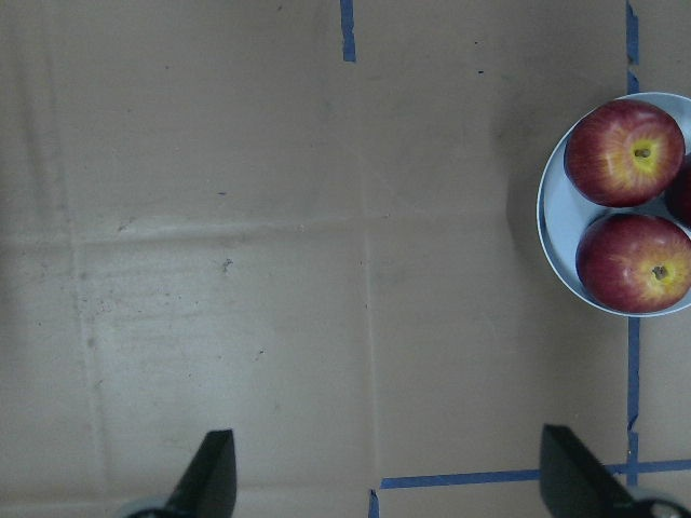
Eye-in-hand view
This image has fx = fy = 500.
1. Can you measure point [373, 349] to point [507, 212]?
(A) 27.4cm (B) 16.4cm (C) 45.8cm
(B)
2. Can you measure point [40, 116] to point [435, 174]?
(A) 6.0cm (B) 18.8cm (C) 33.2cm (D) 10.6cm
(C)
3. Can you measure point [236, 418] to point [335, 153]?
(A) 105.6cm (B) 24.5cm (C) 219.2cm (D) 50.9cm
(B)
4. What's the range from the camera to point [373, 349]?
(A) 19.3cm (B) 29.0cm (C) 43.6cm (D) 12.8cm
(C)
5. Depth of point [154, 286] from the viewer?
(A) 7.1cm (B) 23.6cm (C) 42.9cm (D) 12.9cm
(C)
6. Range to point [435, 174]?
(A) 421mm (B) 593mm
(A)
